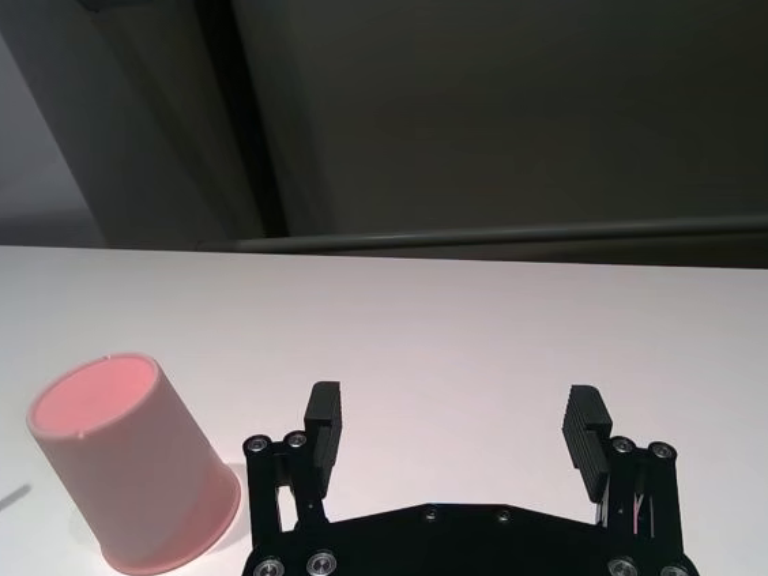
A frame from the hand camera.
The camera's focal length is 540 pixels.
At its longest, the cup measures roughly 9.9cm.
The z-distance from the camera to the cup is 20.9cm.
